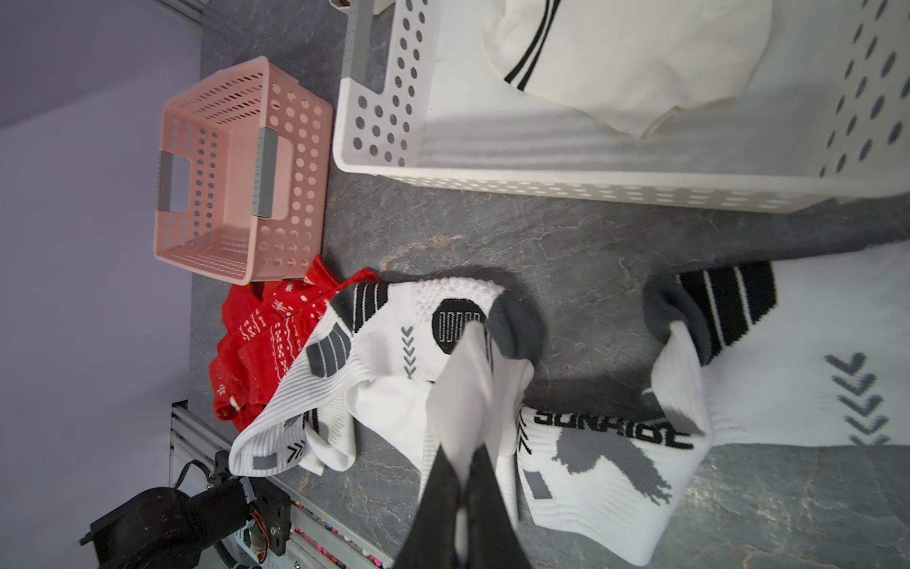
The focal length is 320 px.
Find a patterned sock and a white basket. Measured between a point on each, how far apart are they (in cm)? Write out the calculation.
Patterned sock: at (801, 328), depth ≈ 16.3 cm
White basket: at (766, 151), depth ≈ 17.2 cm
Gap across the image ≈ 8.9 cm
Depth gap = 17.2 - 16.3 = 0.9 cm
Straight-line distance = √(gap across the image² + depth gap²) = √(8.9² + 0.9²) = 8.9 cm
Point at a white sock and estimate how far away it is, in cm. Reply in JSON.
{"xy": [623, 60], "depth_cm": 20.5}
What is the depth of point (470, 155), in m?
0.272
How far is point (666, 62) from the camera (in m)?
0.190
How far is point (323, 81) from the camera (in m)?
0.384
